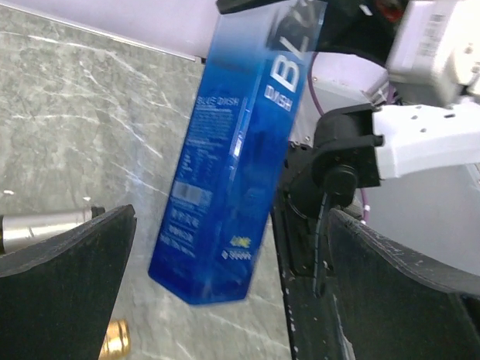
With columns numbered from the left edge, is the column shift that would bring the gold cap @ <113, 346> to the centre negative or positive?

positive

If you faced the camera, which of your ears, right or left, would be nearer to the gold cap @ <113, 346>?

right

